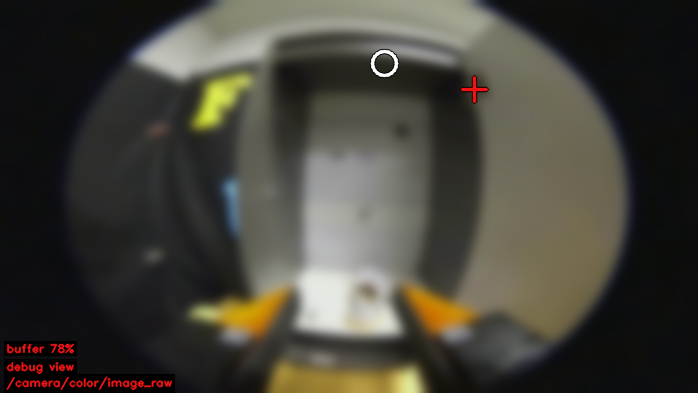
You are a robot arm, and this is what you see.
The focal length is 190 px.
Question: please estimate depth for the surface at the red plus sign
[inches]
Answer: Around 9.3 inches.

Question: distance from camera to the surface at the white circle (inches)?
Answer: It's about 12.9 inches away.

